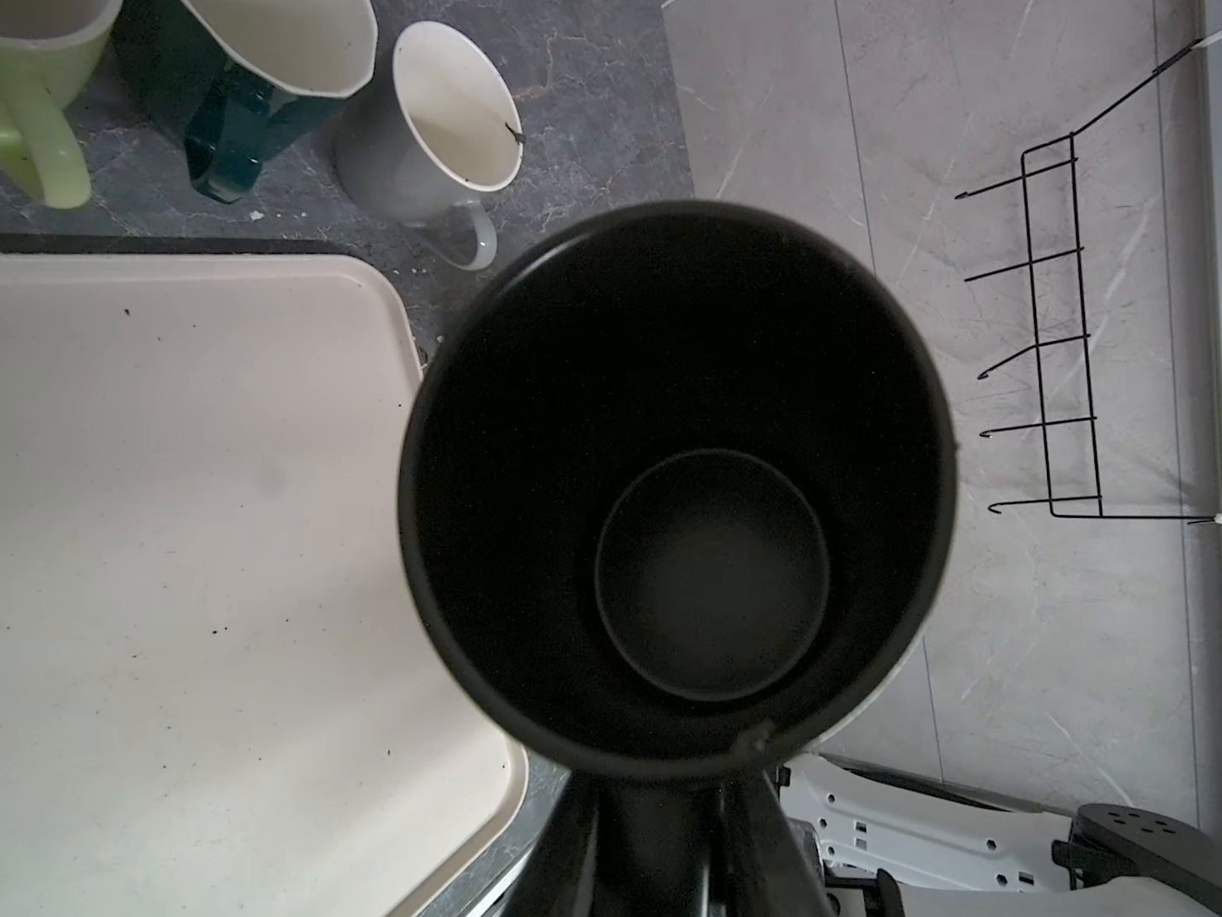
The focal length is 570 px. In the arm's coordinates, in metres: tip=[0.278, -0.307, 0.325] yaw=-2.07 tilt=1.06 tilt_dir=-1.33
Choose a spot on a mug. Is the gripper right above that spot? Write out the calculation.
Mug: at (422, 178)
Where the gripper would land: (173, 651)
Gap right in the image ≈ 0.064 m
Gap up in the image ≈ 0.239 m
Image right, in the arm's axes = (cos(yaw), sin(yaw)) = (cos(-2.07), sin(-2.07)) = (-0.479, -0.878)
Image up, in the arm's axes = (-sin(yaw), cos(yaw)) = (0.878, -0.479)
Move = gap right × image right + gap up × image up = 0.064 × (-0.479, -0.878) + 0.239 × (0.878, -0.479) = (0.179, -0.171) m
New position = tip + move = (0.278, -0.307) + (0.179, -0.171) = (0.457, -0.478) m
Distance to move = √(0.179² + (-0.171)²) = 0.248 m
Lined up (within 0.02 m)? 0.248 ≥ 0.02, so no
